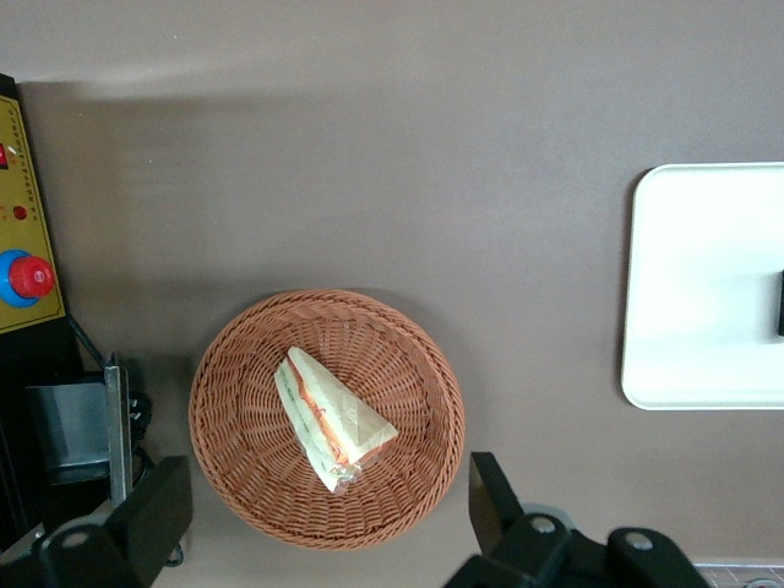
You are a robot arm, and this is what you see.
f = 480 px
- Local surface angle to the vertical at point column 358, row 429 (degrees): 3
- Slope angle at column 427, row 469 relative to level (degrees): 59
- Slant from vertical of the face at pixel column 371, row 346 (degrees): 84
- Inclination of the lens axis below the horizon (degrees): 81
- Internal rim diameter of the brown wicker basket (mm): 275
